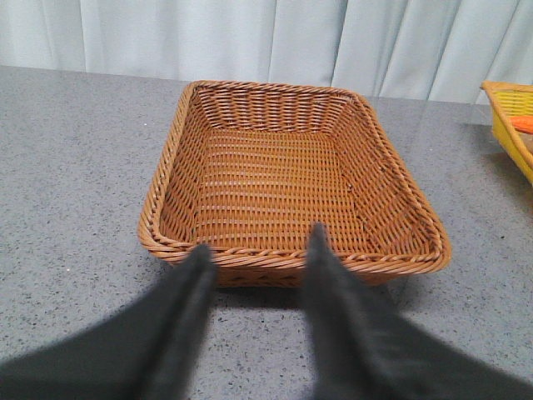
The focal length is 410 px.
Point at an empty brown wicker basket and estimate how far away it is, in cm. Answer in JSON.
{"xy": [292, 257], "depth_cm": 29.1}
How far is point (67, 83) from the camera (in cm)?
66.5
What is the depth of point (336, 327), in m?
0.089
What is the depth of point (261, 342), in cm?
30.8
